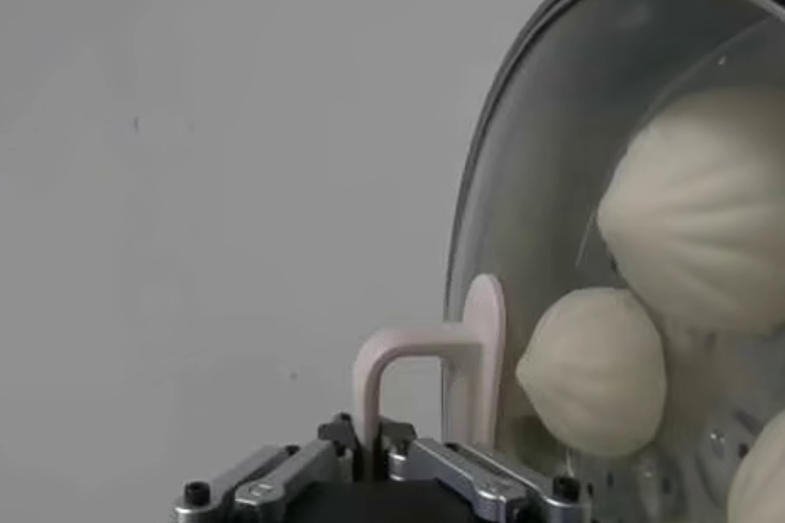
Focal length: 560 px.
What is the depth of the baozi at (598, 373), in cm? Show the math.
Real size ≈ 7.2 cm
Edges: (557, 304), (640, 445)
Apparent size = √((640 − 557)² + (445 − 304)²) = 164 px
Depth = focal length × real size ÷ apparent size = 560 × 7.2 ÷ 164 = 24.6 cm
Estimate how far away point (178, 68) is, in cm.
47.2
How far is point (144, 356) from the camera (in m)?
0.519
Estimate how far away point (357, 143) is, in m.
0.482
